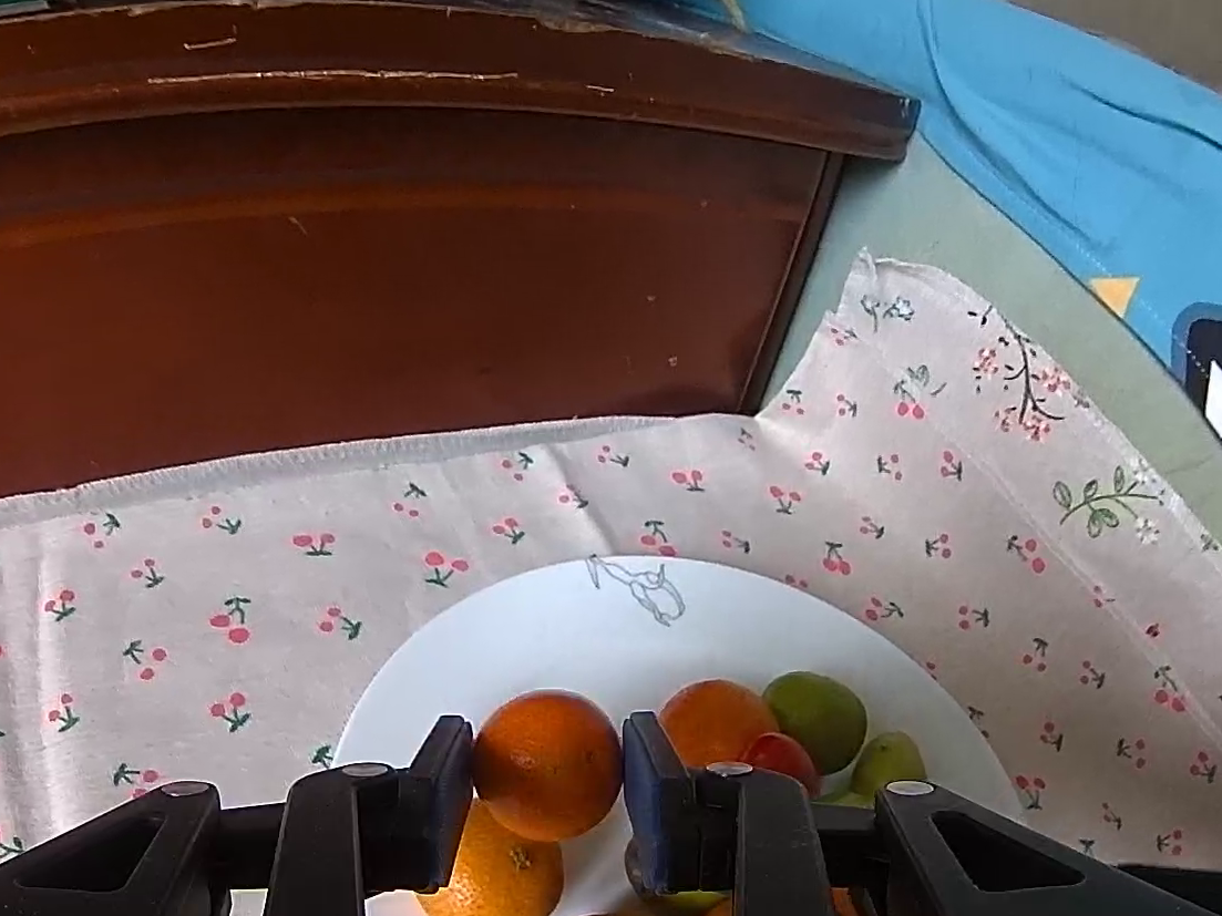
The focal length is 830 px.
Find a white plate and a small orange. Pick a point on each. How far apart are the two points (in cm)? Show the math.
White plate: at (611, 631), depth ≈ 25.1 cm
Small orange: at (550, 751), depth ≈ 13.8 cm
Gap in the image plane ≈ 2.0 cm
Depth gap = 25.1 − 13.8 = 11.3 cm
Total distance = √(gap in the image plane² + depth gap²) = √(2.0² + 11.3²) = 11.5 cm
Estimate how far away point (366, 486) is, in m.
0.29
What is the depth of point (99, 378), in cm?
22.3
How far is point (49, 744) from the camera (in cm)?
18.8
